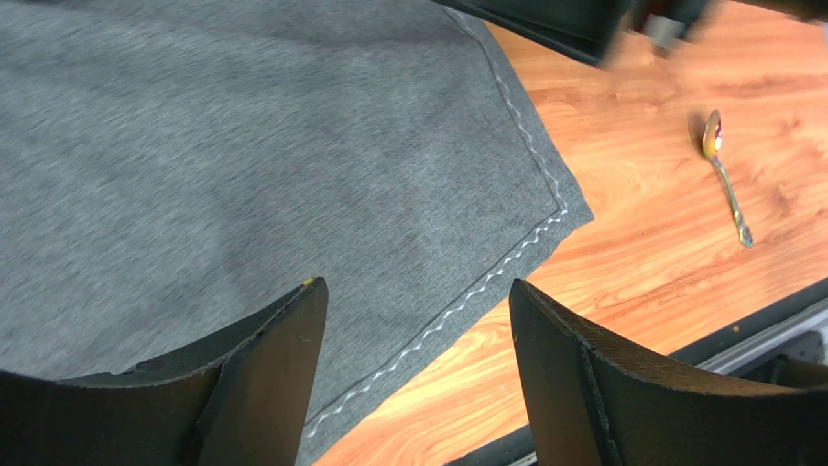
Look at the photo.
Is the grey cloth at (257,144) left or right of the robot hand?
left
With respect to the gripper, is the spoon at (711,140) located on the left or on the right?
right
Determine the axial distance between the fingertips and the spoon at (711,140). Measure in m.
0.277
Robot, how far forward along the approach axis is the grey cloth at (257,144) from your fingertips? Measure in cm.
13.7
